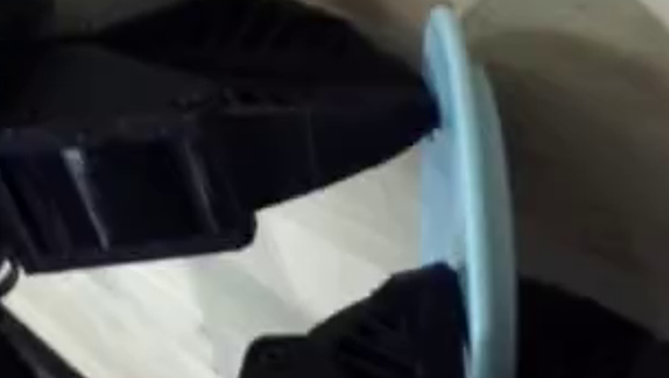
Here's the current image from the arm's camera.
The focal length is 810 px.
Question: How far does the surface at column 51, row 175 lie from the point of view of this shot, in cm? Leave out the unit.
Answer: 18.2

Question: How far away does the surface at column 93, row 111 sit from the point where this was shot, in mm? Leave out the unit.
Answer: 180

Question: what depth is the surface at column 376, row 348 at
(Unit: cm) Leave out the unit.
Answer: 15.1

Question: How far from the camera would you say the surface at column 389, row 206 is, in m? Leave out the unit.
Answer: 0.264

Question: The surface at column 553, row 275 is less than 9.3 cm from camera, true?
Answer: No

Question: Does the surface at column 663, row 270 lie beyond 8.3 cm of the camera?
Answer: Yes

